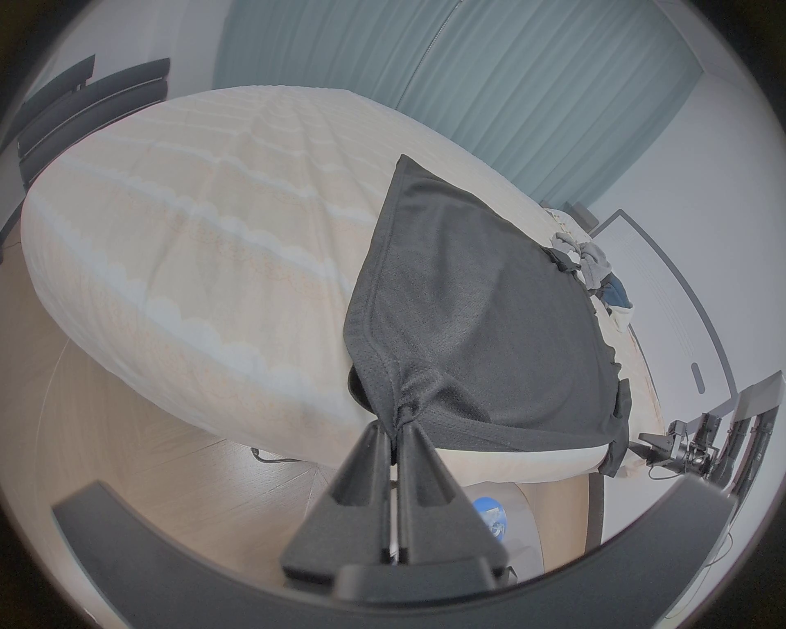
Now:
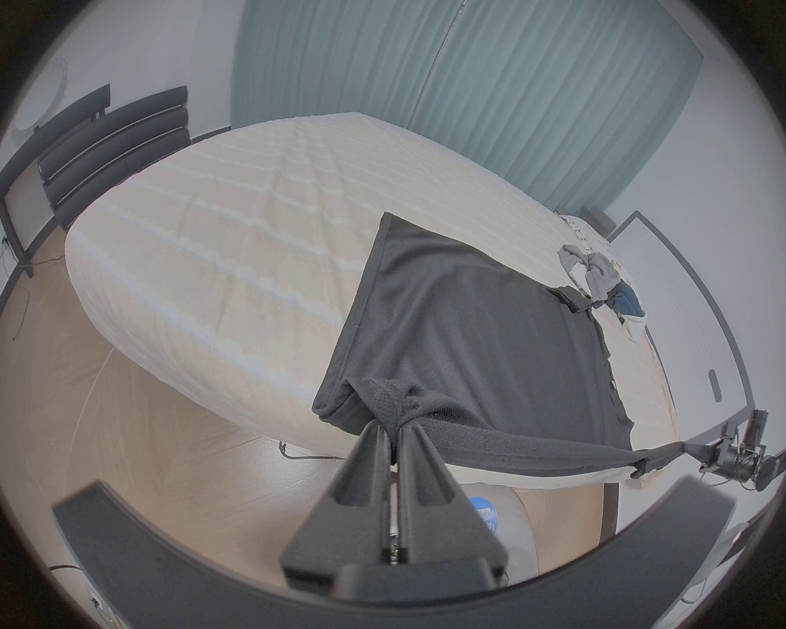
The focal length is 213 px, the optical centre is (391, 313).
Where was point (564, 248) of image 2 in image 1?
[556, 236]
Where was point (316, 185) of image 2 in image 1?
[303, 135]
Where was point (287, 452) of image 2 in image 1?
[262, 455]
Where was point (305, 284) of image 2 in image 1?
[284, 227]
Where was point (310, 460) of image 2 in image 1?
[286, 463]
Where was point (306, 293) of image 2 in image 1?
[285, 238]
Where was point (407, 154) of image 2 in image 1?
[399, 128]
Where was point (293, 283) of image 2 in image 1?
[267, 225]
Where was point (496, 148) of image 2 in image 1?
[485, 137]
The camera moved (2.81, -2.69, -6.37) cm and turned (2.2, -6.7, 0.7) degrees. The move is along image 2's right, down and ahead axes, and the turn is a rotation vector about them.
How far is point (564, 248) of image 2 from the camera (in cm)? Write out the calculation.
Same point in image 1: (556, 236)
Lens distortion: too large to triangulate
Depth ≈ 59.2 cm
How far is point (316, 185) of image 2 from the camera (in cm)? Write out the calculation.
Same point in image 1: (303, 135)
Lens distortion: too large to triangulate
Depth ≈ 33.0 cm
